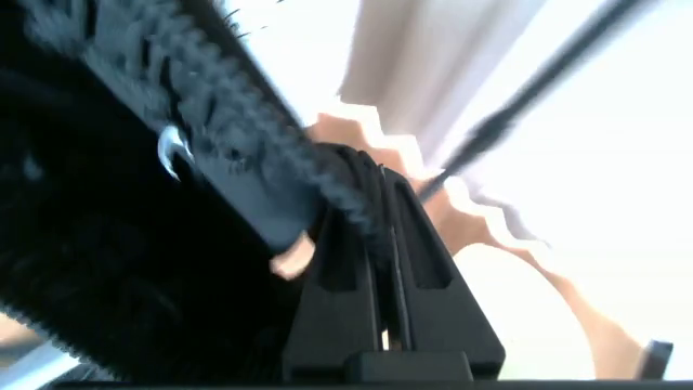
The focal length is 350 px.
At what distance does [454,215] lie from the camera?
1.27 m

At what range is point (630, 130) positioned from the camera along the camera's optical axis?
707mm

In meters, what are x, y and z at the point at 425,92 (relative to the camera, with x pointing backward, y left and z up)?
(-1.028, -0.233, 0.306)

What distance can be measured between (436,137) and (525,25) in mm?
467

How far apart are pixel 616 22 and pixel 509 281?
2.890 ft

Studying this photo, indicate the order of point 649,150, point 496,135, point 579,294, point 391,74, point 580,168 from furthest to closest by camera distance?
point 579,294
point 391,74
point 580,168
point 649,150
point 496,135

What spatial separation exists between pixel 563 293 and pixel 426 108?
0.81 metres

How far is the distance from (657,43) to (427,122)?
0.60 meters

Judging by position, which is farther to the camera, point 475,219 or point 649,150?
point 475,219

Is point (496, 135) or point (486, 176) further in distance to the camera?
point (486, 176)

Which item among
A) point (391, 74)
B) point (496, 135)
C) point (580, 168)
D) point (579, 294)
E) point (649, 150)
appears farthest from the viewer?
point (579, 294)

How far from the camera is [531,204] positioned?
1.08m

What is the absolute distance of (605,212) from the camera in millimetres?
906

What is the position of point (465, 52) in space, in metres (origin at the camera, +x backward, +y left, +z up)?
(-0.846, -0.289, 0.349)

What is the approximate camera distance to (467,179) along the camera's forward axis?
118.0cm

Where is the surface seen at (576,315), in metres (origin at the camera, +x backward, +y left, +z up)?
(-1.208, -0.799, -0.408)

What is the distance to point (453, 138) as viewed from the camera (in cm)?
109.1

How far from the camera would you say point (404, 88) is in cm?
103.7

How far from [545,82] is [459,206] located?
3.279 ft

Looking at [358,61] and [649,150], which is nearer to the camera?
[649,150]

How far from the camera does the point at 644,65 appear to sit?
60.6 centimetres

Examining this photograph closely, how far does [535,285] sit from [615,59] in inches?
23.08

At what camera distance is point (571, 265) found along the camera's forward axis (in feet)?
3.88
